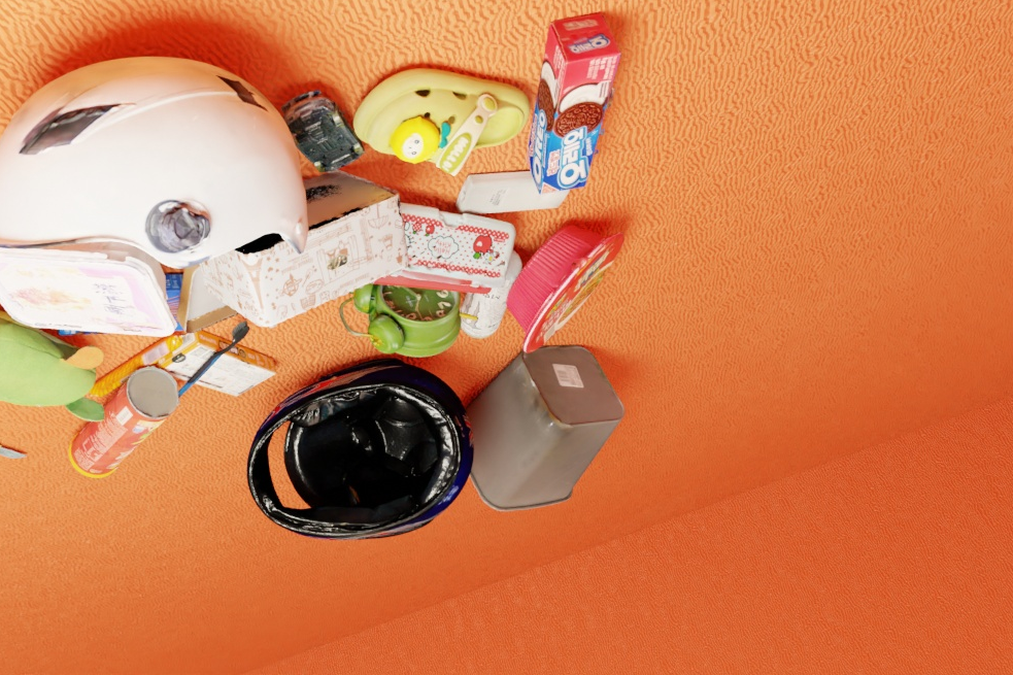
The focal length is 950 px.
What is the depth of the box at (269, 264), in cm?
96.4
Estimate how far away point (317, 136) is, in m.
0.887
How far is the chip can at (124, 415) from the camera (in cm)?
121.8
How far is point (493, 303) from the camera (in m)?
1.213
